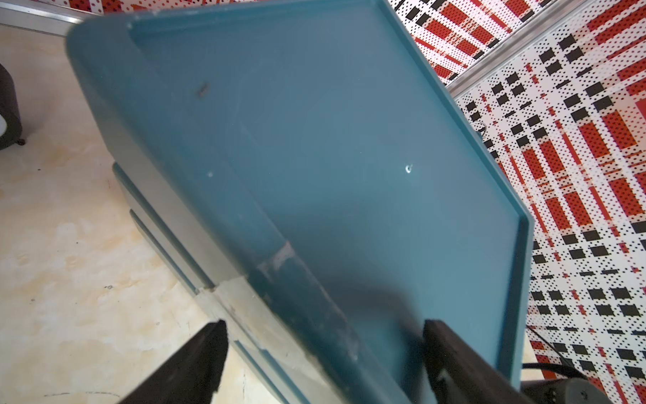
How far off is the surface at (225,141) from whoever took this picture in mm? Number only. 79
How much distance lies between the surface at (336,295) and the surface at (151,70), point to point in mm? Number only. 87
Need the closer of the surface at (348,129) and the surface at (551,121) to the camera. surface at (348,129)
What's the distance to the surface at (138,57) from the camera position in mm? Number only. 71
